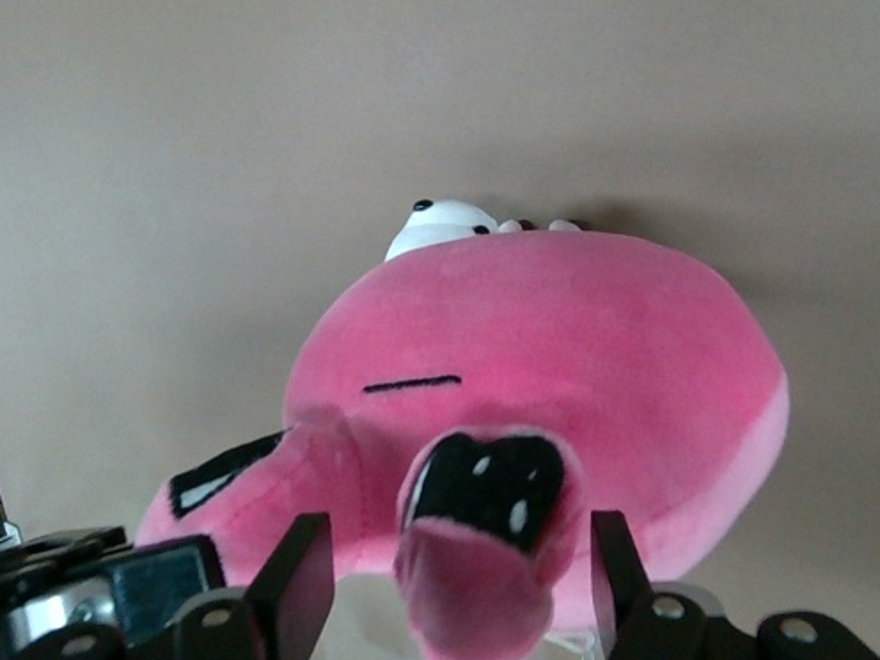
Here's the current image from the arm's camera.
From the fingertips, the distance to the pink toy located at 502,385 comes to 5 cm.
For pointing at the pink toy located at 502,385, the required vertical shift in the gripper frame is up.
